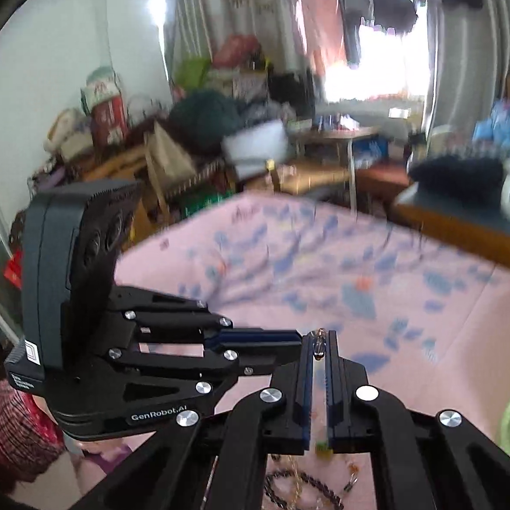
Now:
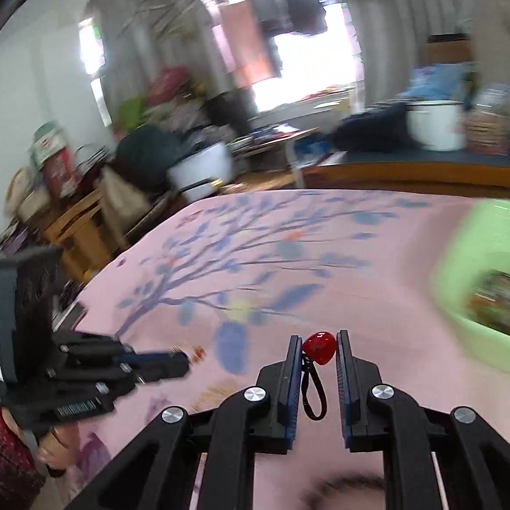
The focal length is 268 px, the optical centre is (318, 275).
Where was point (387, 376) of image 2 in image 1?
hidden
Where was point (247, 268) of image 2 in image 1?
[311, 310]
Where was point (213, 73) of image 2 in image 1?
[285, 50]
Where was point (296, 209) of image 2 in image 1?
[365, 246]
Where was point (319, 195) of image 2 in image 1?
[389, 234]
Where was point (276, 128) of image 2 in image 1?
[338, 120]
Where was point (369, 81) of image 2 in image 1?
[443, 97]
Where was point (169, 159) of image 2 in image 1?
[225, 127]
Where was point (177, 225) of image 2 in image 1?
[230, 219]
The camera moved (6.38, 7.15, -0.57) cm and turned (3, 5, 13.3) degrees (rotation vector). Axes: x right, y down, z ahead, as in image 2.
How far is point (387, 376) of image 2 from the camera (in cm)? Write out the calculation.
Match in image 1: hidden, so can't triangulate
Estimated depth: about 17.0 cm
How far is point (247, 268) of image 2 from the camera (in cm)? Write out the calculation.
Match in image 1: (311, 310)
Lens distortion: small
Without the rotation = (311, 310) rotated by (-3, -5, -13.3) degrees = (298, 328)
Shift in y = 328 - 268 = 60 px
Pixels from centre = 328 - 275 = 53 px
Depth = (focal length * move down - pixels from centre * move ahead) / shift = (268 * 7.15 - 53 * (-0.57)) / 60 = (1916.2 - (-30.21)) / 60 = 1946.41 / 60 = 32.4 cm
